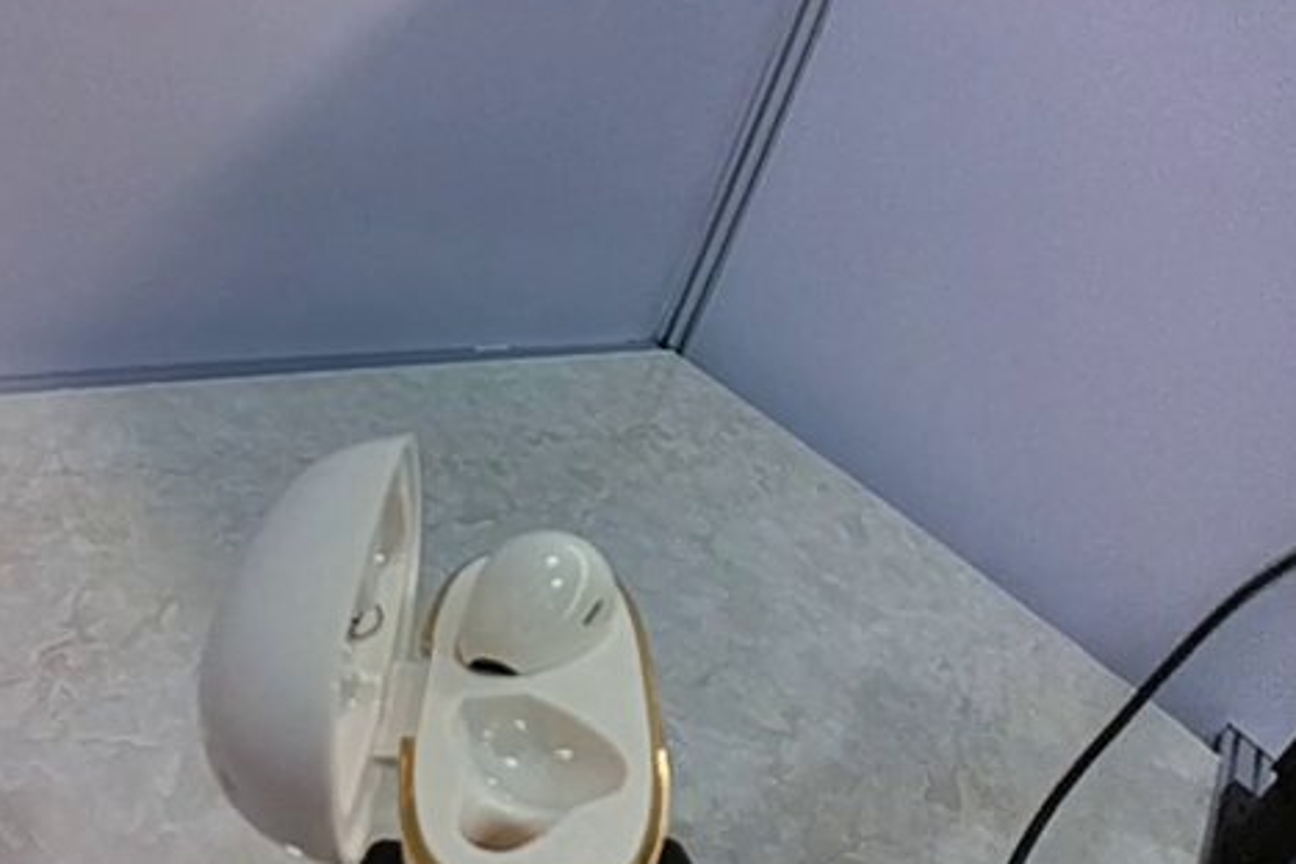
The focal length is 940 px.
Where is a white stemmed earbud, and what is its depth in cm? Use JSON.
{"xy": [544, 596], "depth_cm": 8.6}
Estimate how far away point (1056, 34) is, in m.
0.749
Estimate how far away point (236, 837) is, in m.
0.335
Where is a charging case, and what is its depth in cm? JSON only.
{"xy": [538, 771], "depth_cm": 7.6}
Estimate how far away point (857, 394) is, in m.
0.934
